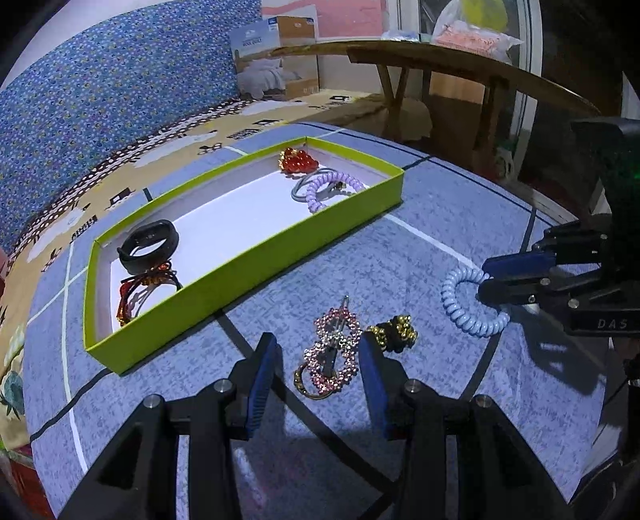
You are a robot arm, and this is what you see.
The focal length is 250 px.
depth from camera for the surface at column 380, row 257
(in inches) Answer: About 7 in.
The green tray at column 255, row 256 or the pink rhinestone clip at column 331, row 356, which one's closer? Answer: The pink rhinestone clip is in front.
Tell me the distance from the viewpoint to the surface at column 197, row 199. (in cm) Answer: About 24 cm.
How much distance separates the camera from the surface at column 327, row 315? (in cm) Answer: It's about 14 cm away.
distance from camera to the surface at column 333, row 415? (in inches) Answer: It's 4 in away.
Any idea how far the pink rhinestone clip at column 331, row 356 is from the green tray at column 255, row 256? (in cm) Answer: Best guess: 7 cm.
